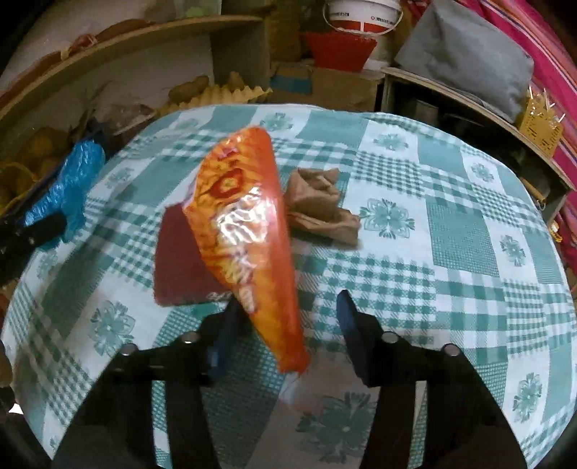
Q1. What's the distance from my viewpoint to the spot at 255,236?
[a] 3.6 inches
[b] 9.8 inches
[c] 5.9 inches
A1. a

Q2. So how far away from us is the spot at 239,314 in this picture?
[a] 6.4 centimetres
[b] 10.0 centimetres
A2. b

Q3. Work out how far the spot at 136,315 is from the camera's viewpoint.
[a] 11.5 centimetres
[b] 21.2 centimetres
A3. a

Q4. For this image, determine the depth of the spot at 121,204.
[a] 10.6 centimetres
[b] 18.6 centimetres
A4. b

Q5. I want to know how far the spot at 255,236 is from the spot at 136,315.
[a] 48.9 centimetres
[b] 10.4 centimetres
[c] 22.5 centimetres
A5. b

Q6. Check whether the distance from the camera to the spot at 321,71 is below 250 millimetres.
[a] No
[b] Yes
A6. a

